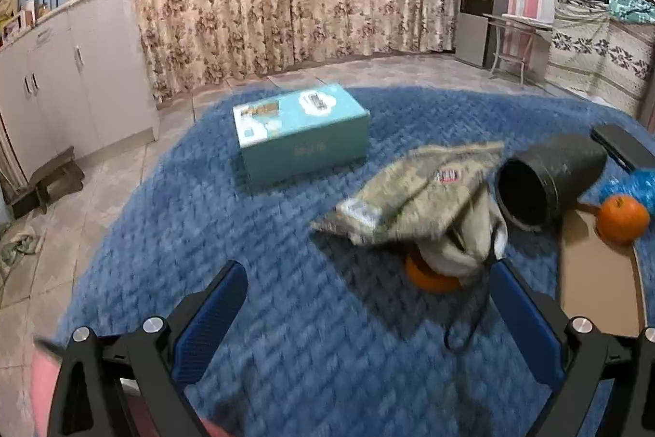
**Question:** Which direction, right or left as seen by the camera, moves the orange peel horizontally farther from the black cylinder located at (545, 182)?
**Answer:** left

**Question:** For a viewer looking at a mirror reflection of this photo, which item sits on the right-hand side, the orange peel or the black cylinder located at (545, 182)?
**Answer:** the orange peel

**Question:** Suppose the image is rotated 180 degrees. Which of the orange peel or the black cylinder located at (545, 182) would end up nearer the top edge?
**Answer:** the orange peel

